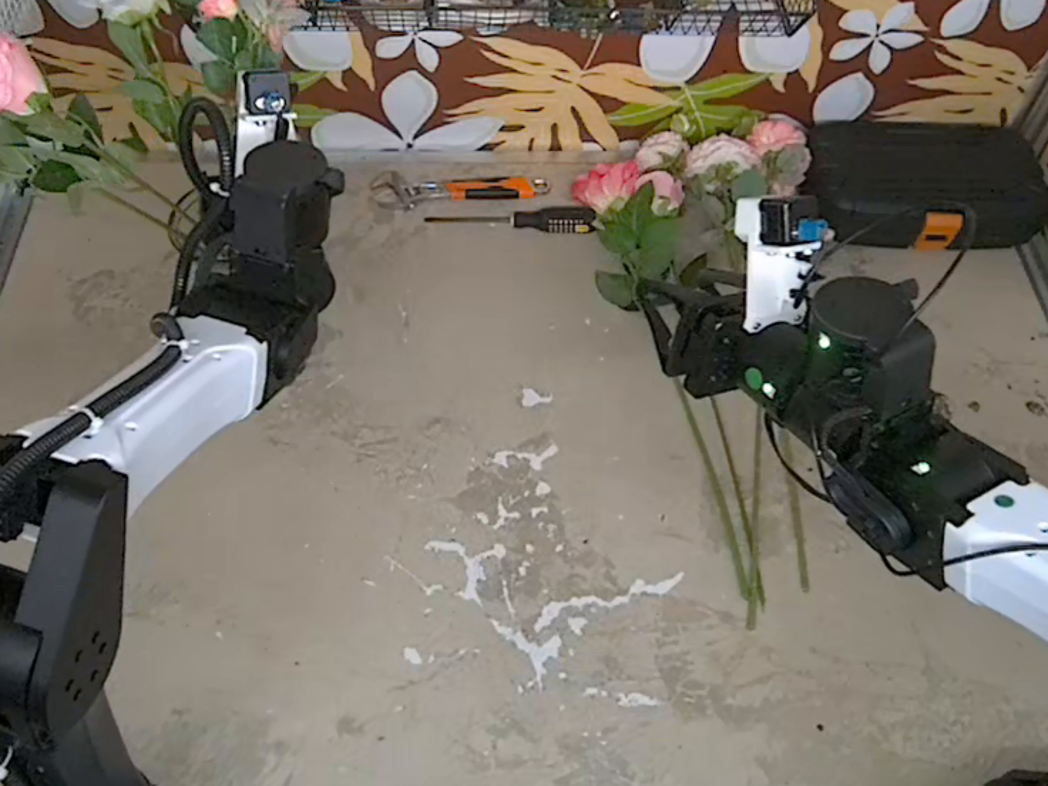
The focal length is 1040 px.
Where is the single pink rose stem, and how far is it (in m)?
(662, 155), 1.180 m
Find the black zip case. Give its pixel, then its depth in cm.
(943, 182), 120.3 cm
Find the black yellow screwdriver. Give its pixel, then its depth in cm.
(580, 219), 114.2 cm
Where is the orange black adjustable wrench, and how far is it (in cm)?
(386, 185), 119.7 cm
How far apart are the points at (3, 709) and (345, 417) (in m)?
0.553
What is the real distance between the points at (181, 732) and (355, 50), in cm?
70.2
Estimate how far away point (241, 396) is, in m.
0.647
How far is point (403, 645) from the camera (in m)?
0.874
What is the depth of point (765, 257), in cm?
70.4
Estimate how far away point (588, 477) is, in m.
0.972
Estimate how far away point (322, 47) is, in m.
1.162
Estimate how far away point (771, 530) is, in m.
0.944
